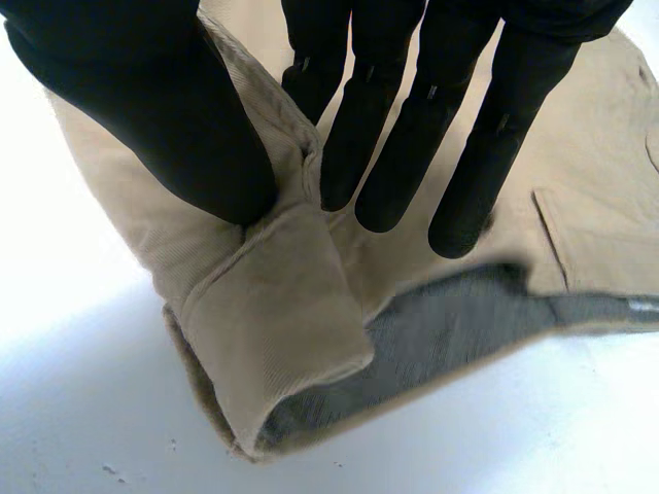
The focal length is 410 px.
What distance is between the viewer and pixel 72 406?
4.44 inches

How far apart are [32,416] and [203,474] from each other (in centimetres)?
4.9

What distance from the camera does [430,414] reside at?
15.2 cm

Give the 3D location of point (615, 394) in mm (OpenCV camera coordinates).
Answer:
(137, 71, 190)

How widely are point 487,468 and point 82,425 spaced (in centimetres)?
13.8

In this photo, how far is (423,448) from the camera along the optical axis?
5.71 inches

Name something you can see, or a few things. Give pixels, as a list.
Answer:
- shorts (279, 319)

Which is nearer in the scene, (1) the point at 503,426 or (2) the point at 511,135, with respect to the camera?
(2) the point at 511,135

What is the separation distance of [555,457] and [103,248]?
19.0 cm

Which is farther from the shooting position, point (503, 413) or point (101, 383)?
point (503, 413)

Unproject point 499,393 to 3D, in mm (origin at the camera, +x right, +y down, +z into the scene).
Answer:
(72, 62, 167)

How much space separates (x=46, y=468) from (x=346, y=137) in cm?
12.6

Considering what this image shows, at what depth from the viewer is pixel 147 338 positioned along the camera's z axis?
0.416 ft

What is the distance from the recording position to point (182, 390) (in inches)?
4.89

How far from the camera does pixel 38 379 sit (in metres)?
0.113

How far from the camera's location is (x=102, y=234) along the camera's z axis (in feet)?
0.441

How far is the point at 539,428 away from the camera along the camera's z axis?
0.548 ft
